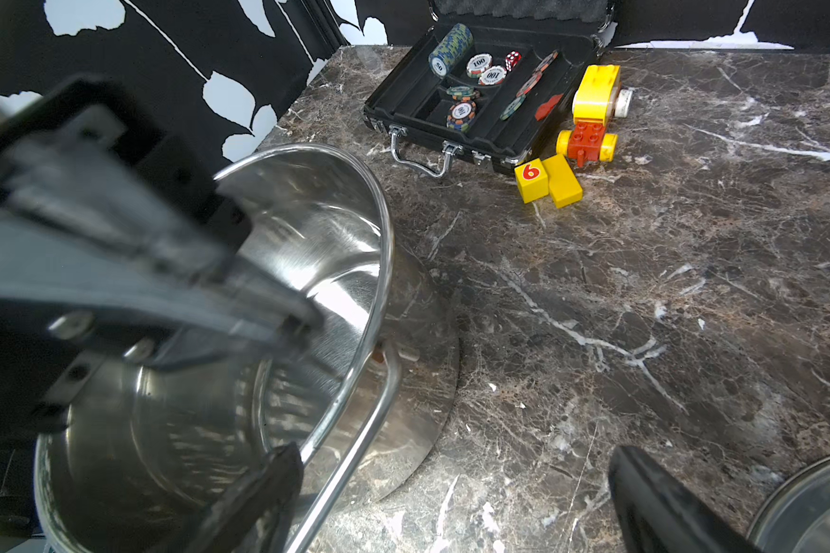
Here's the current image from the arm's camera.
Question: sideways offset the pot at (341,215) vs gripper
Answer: 103 millimetres left

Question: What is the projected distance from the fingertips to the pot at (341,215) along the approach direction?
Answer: approximately 222 millimetres

